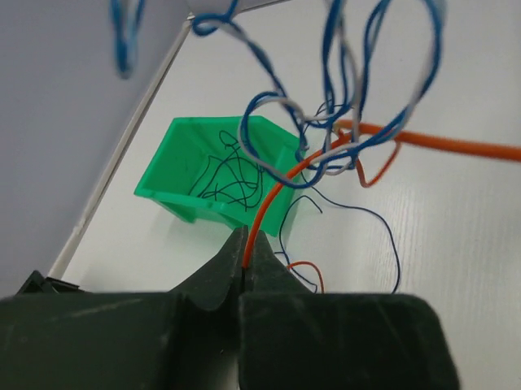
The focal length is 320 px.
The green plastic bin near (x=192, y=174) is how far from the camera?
45.8 cm

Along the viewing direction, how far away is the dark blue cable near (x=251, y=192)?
40.9 cm

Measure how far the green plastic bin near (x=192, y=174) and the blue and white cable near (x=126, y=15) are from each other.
38.4 cm

